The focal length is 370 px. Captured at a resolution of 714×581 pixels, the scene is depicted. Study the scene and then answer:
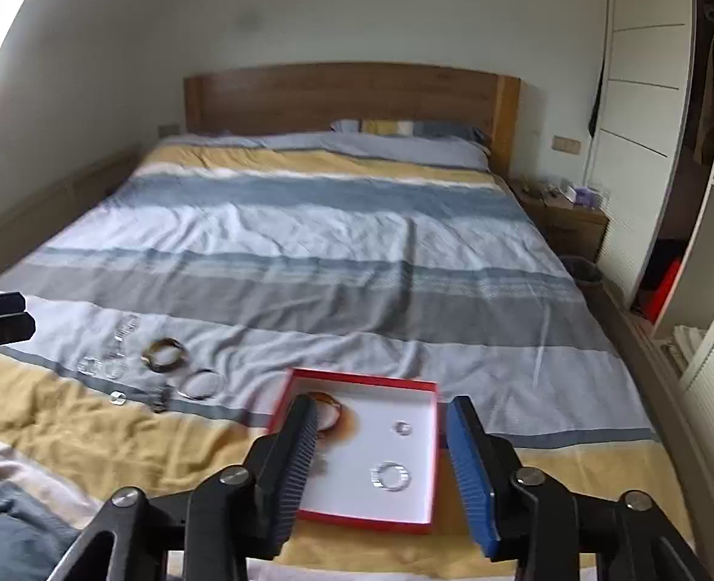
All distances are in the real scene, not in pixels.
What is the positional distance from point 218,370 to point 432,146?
1427mm

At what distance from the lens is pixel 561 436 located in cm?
42.8

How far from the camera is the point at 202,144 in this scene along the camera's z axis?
65.49 inches

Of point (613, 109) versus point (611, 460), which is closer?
point (611, 460)

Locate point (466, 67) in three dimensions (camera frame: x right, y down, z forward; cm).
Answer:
(54.1, -116.6, 162.9)

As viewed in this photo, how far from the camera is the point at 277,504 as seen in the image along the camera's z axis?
68 mm

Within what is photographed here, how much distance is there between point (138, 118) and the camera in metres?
1.980

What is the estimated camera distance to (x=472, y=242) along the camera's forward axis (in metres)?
0.942

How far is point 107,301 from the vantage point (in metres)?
0.703

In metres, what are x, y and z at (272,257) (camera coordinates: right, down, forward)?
(-0.198, -0.078, 0.863)

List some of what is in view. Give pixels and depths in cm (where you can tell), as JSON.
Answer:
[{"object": "silver bracelet", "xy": [390, 476]}, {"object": "brown bangle", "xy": [166, 355]}, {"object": "nightstand", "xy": [568, 218], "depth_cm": 158.7}, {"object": "amber bangle", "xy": [336, 404]}, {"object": "wooden headboard", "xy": [350, 96], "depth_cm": 176.5}, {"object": "thin silver bangle", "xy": [203, 384]}]

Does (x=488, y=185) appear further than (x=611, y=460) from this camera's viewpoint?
Yes

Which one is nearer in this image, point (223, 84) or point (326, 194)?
point (326, 194)

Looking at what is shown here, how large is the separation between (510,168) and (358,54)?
1035 mm

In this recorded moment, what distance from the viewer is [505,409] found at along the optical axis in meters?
0.479

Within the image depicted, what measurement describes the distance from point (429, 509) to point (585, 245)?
173.3 centimetres

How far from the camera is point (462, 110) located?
5.620 feet

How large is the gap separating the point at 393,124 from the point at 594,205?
111.5cm
